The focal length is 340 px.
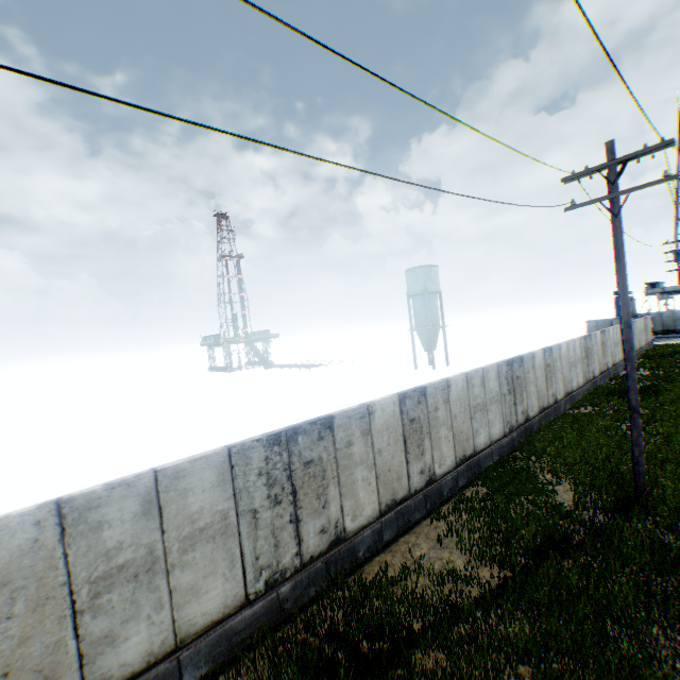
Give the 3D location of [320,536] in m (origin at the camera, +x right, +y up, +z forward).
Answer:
(-0.43, -4.31, 7.48)

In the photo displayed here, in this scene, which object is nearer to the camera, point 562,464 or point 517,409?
point 562,464

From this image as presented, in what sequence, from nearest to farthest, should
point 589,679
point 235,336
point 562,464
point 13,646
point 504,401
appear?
1. point 13,646
2. point 589,679
3. point 562,464
4. point 504,401
5. point 235,336

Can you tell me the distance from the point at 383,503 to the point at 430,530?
1.80 metres

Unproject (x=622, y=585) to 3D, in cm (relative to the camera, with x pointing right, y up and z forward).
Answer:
(542, -473, 654)

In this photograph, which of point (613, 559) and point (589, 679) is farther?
point (613, 559)

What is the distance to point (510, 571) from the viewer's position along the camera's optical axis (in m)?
7.50

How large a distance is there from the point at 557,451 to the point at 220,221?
79.4 m

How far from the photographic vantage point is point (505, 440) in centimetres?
1342

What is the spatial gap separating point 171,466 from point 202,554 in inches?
65.4

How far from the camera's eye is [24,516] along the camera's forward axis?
4.46 m

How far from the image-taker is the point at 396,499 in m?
9.16

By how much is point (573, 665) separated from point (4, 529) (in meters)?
8.32

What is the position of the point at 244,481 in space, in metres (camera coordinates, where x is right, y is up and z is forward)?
(-1.80, -2.68, 6.43)

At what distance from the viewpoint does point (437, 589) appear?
7066 mm

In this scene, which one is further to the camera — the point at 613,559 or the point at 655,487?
the point at 655,487

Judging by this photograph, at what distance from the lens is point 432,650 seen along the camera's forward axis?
19.3ft

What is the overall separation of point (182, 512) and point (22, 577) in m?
1.96

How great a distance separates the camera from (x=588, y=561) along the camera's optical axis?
731 centimetres

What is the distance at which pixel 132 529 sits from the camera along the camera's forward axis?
5.22 m

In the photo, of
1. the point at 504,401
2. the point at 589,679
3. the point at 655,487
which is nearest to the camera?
the point at 589,679

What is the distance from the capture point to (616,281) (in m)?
9.24

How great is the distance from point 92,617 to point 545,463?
44.7 ft
